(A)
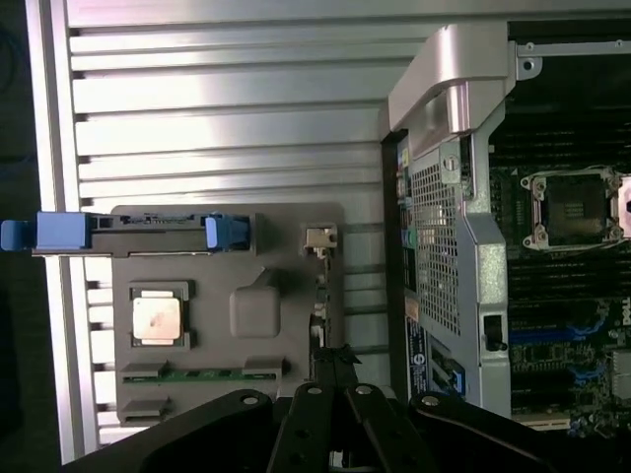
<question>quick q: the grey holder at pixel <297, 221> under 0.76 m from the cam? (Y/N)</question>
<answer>Y.</answer>
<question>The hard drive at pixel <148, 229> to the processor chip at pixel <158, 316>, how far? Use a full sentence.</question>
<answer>distance from the hard drive at pixel <148, 229> to the processor chip at pixel <158, 316> is roughly 0.160 m</answer>
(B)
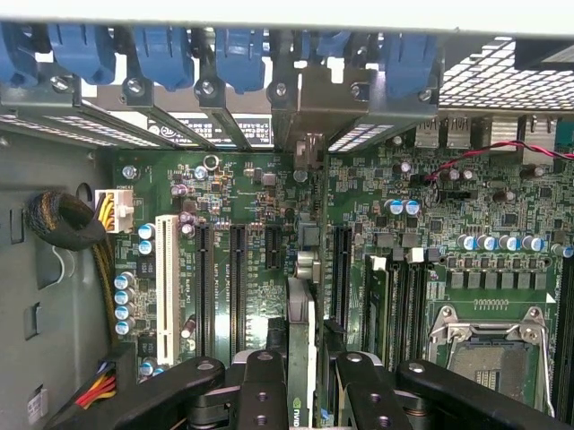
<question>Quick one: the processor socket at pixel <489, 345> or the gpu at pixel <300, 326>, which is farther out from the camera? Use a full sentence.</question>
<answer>When the gpu at pixel <300, 326> and the processor socket at pixel <489, 345> are compared by camera distance, the farther is the processor socket.</answer>
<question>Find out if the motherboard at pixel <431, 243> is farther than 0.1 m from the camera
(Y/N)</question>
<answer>Y.</answer>
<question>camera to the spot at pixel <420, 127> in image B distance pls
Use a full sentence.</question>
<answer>The z-distance from the camera to the spot at pixel <420, 127> in image B is 0.192 m.</answer>
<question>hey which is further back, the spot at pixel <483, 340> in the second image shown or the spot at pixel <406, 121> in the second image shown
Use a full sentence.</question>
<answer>Out of the spot at pixel <483, 340> in the second image shown and the spot at pixel <406, 121> in the second image shown, the one further from the camera is the spot at pixel <483, 340> in the second image shown.</answer>
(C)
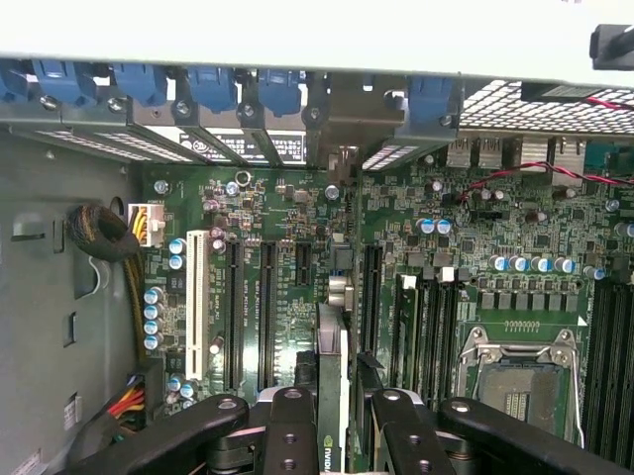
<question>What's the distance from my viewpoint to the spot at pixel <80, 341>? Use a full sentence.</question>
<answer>The distance from the camera to the spot at pixel <80, 341> is 0.183 m.</answer>
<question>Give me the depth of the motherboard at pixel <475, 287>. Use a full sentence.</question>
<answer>Seen from the camera, the motherboard at pixel <475, 287> lies at a depth of 0.237 m.</answer>
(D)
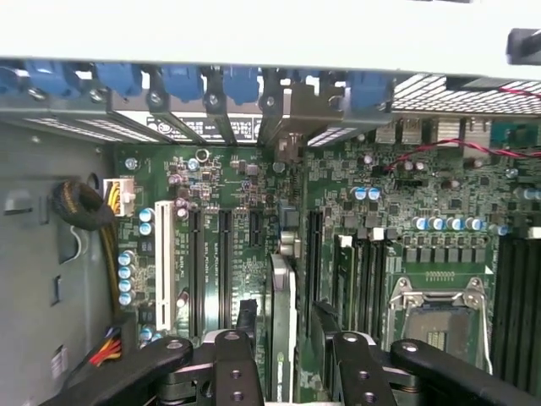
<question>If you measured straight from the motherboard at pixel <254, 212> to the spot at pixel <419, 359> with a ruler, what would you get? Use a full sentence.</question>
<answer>The distance from the motherboard at pixel <254, 212> to the spot at pixel <419, 359> is 0.150 m.</answer>
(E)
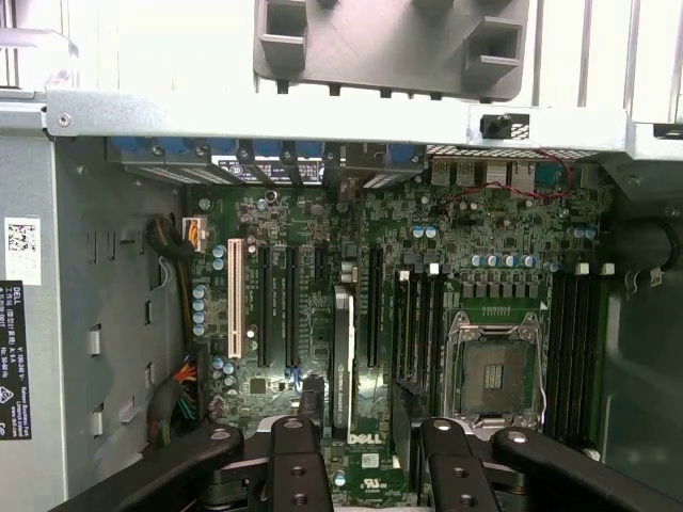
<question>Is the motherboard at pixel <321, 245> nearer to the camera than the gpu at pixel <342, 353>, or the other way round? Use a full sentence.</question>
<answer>From the camera's viewpoint, the closer of the gpu at pixel <342, 353> and the motherboard at pixel <321, 245> is the gpu.</answer>
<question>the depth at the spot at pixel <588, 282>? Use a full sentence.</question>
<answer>The z-distance from the camera to the spot at pixel <588, 282> is 0.323 m.</answer>
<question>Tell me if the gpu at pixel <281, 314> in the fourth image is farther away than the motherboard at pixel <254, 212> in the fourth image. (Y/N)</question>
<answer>N.</answer>
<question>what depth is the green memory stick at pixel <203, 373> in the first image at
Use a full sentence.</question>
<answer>The distance from the camera to the green memory stick at pixel <203, 373> in the first image is 0.356 m.</answer>
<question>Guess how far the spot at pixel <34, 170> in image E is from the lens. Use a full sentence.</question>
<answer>The spot at pixel <34, 170> in image E has a depth from the camera of 0.158 m.</answer>
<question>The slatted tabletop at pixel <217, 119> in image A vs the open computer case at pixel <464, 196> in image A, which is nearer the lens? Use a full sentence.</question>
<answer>Comparing the slatted tabletop at pixel <217, 119> in image A with the open computer case at pixel <464, 196> in image A, the nearer to the camera is the open computer case.</answer>
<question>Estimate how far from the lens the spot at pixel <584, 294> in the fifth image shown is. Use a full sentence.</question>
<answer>The picture puts the spot at pixel <584, 294> in the fifth image shown at a depth of 0.325 m.</answer>
